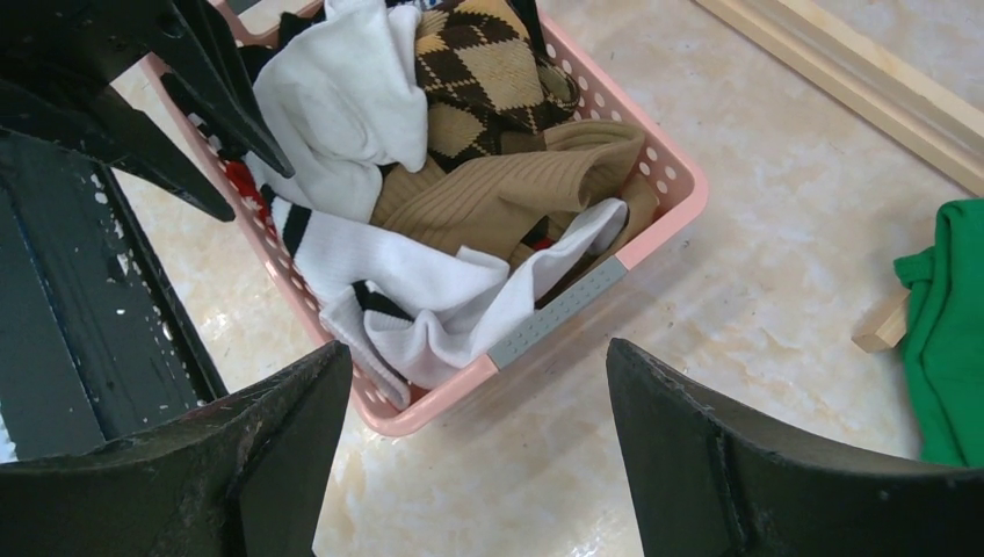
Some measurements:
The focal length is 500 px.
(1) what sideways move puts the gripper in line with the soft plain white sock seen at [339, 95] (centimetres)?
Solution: Estimate: 7.7 cm left.
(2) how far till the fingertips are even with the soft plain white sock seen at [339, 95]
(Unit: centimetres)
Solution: 16.7 cm more.
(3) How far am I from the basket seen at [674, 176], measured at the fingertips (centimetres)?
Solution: Around 17.2 cm to the basket seen at [674, 176].
